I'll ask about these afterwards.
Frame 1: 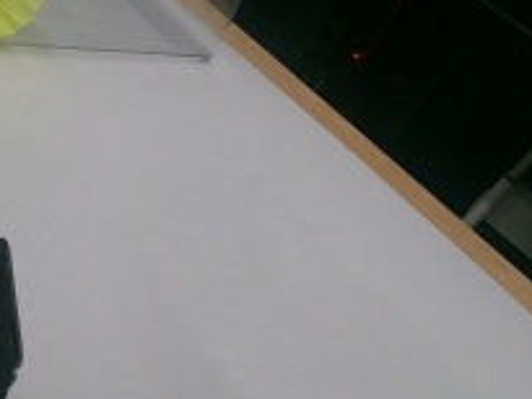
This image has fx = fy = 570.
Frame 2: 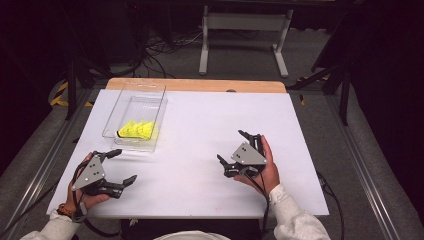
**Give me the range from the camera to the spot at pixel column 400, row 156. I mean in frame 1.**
Roughly 167.4 cm.

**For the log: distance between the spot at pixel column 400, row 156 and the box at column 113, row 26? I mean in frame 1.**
Roughly 140.8 cm.

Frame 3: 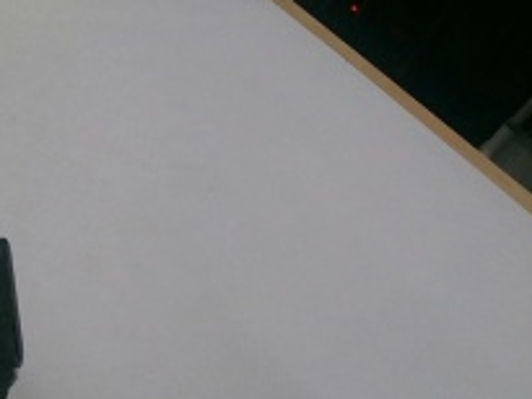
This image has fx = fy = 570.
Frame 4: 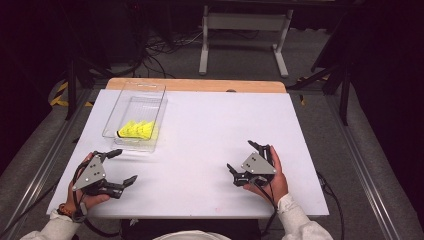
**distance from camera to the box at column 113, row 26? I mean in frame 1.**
Roughly 35.3 cm.

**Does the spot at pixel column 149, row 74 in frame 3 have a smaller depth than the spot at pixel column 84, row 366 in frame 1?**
Nope.

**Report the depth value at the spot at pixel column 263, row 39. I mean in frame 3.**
Roughly 39.4 cm.

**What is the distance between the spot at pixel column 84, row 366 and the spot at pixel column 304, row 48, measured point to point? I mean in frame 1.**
Roughly 150.8 cm.

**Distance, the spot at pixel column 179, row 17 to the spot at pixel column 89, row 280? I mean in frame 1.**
Roughly 22.7 cm.

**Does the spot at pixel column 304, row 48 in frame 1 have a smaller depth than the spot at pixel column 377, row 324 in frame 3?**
Nope.

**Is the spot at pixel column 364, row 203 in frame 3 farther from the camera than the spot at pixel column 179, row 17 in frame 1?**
Nope.

